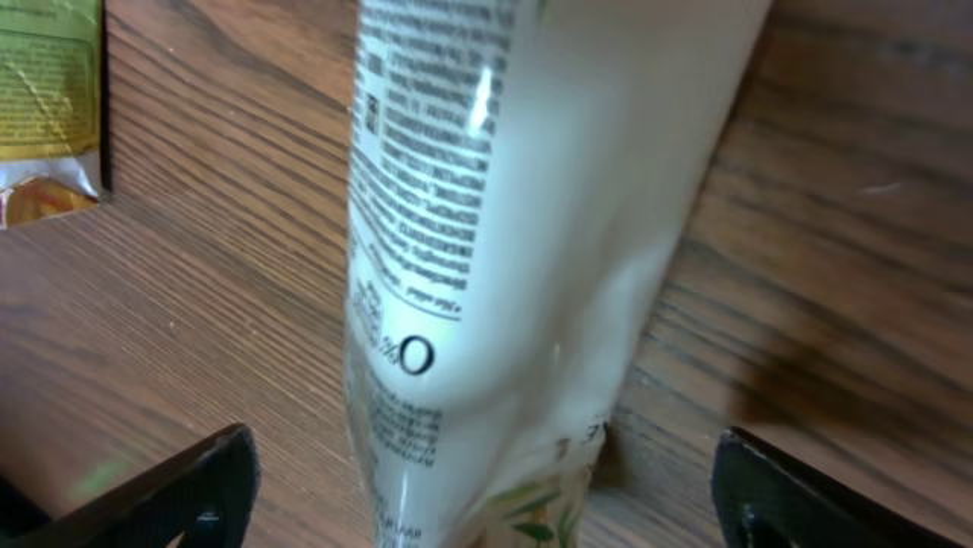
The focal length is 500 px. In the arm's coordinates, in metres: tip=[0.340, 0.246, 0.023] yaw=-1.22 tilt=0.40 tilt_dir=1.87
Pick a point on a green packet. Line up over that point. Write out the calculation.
Green packet: at (49, 28)
Where the gripper would land: (531, 367)
Gap right in the picture ≈ -0.133 m
Gap up in the picture ≈ 0.076 m
Picture right, in the arm's axes = (cos(yaw), sin(yaw)) = (cos(-1.22), sin(-1.22)) = (0.344, -0.939)
Picture up, in the arm's axes = (-sin(yaw), cos(yaw)) = (0.939, 0.344)
Move = gap right × picture right + gap up × picture up = -0.133 × (0.344, -0.939) + 0.076 × (0.939, 0.344) = (0.026, 0.151) m
Target = tip + move = (0.340, 0.246) + (0.026, 0.151) = (0.366, 0.397) m
Distance to move = √(0.026² + 0.151²) = 0.153 m
Lined up already (within 0.02 m)? 0.153 ≥ 0.02, so no
